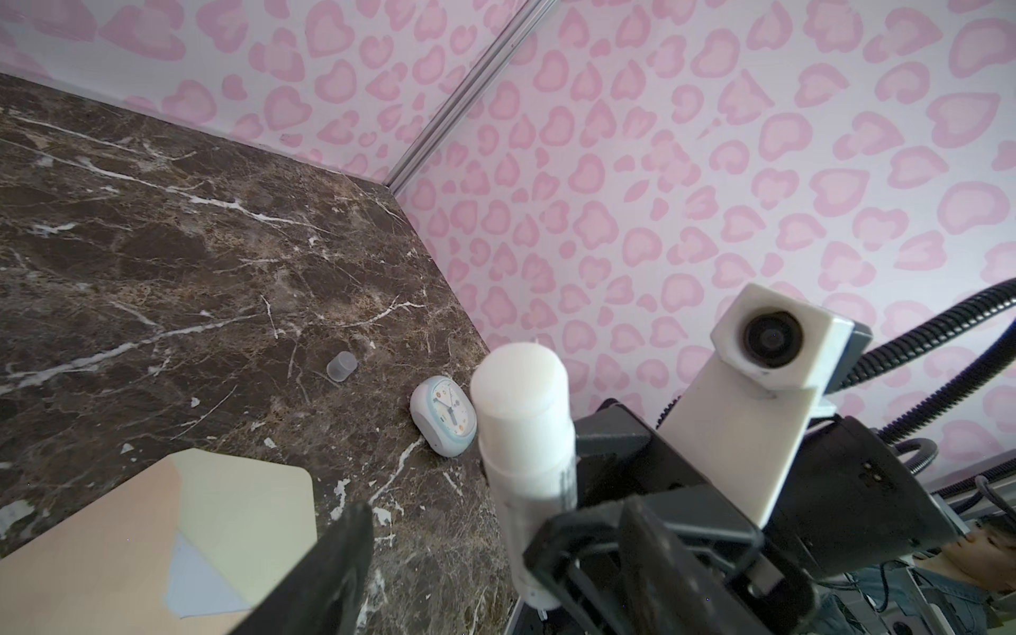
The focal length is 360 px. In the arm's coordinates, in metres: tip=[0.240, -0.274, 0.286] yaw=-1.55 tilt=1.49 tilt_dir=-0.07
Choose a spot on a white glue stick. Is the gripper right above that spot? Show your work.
White glue stick: pixel (522, 418)
Where the gripper would land: (491, 522)
Error right in the image ≈ -0.019 m (as if seen from straight overhead; perspective puts the point's pixel right of the landing spot)
Error up in the image ≈ 0.004 m
Image right, in the arm's axes = (cos(yaw), sin(yaw)) = (cos(-1.55), sin(-1.55)) = (0.021, -1.000)
Image up, in the arm's axes = (-sin(yaw), cos(yaw)) = (1.000, 0.021)
Move = error right × image right + error up × image up = -0.019 × (0.021, -1.000) + 0.004 × (1.000, 0.021) = (0.004, 0.019) m
New position = tip + move = (0.240, -0.274) + (0.004, 0.019) = (0.244, -0.255) m
Distance to move = √(0.004² + 0.019²) = 0.019 m
Lined up (within 0.02 m)? 0.019 < 0.02, so yes
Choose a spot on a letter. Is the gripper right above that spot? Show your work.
Letter: pixel (200, 583)
Where the gripper would land: (491, 522)
Error right in the image ≈ -0.005 m
Error up in the image ≈ 0.060 m (as if seen from straight overhead; perspective puts the point's pixel below the landing spot)
Image right, in the arm's axes = (cos(yaw), sin(yaw)) = (cos(-1.55), sin(-1.55)) = (0.021, -1.000)
Image up, in the arm's axes = (-sin(yaw), cos(yaw)) = (1.000, 0.021)
Move = error right × image right + error up × image up = -0.005 × (0.021, -1.000) + 0.060 × (1.000, 0.021) = (0.060, 0.006) m
New position = tip + move = (0.240, -0.274) + (0.060, 0.006) = (0.300, -0.268) m
Distance to move = √(0.060² + 0.006²) = 0.060 m
Lined up (within 0.02 m)? 0.060 ≥ 0.02, so no
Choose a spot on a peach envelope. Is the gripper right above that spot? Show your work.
Peach envelope: pixel (98, 551)
Where the gripper would land: (491, 522)
Error right in the image ≈ -0.066 m
Error up in the image ≈ 0.059 m (as if seen from straight overhead; perspective puts the point's pixel below the landing spot)
Image right, in the arm's axes = (cos(yaw), sin(yaw)) = (cos(-1.55), sin(-1.55)) = (0.021, -1.000)
Image up, in the arm's axes = (-sin(yaw), cos(yaw)) = (1.000, 0.021)
Move = error right × image right + error up × image up = -0.066 × (0.021, -1.000) + 0.059 × (1.000, 0.021) = (0.058, 0.067) m
New position = tip + move = (0.240, -0.274) + (0.058, 0.067) = (0.298, -0.207) m
Distance to move = √(0.058² + 0.067²) = 0.089 m
Lined up (within 0.02 m)? 0.089 ≥ 0.02, so no
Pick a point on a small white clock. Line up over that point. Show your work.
Small white clock: pixel (444, 415)
Where the gripper would land: (491, 522)
Error right in the image ≈ 0.152 m (as if seen from straight overhead; perspective puts the point's pixel left of the landing spot)
Error up in the image ≈ 0.275 m
Image right, in the arm's axes = (cos(yaw), sin(yaw)) = (cos(-1.55), sin(-1.55)) = (0.021, -1.000)
Image up, in the arm's axes = (-sin(yaw), cos(yaw)) = (1.000, 0.021)
Move = error right × image right + error up × image up = 0.152 × (0.021, -1.000) + 0.275 × (1.000, 0.021) = (0.278, -0.146) m
New position = tip + move = (0.240, -0.274) + (0.278, -0.146) = (0.518, -0.420) m
Distance to move = √(0.278² + (-0.146)²) = 0.314 m
Lined up before the move (within 0.02 m)? 0.314 ≥ 0.02, so no
